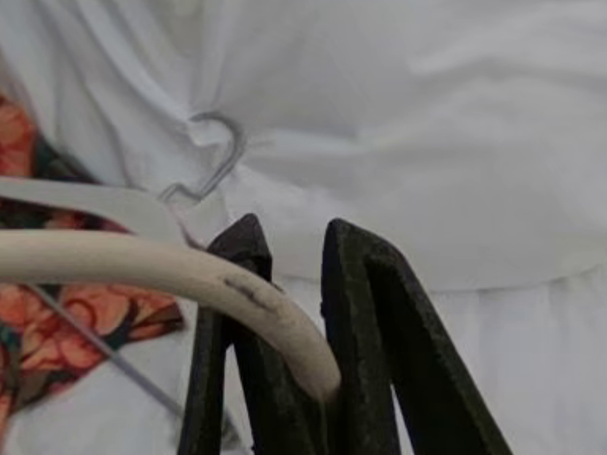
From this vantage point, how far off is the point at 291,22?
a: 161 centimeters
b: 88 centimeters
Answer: b: 88 centimeters
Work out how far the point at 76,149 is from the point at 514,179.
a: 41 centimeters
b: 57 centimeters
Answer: a: 41 centimeters
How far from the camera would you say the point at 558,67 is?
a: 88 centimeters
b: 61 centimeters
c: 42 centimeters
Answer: a: 88 centimeters
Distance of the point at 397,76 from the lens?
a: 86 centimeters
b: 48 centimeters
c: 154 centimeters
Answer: a: 86 centimeters
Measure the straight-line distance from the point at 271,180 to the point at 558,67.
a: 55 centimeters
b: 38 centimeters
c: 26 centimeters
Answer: c: 26 centimeters
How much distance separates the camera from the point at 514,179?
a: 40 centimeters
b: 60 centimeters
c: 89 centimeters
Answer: c: 89 centimeters
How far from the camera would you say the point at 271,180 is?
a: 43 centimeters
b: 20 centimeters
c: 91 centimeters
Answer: c: 91 centimeters
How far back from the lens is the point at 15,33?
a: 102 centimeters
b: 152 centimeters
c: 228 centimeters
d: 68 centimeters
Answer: a: 102 centimeters
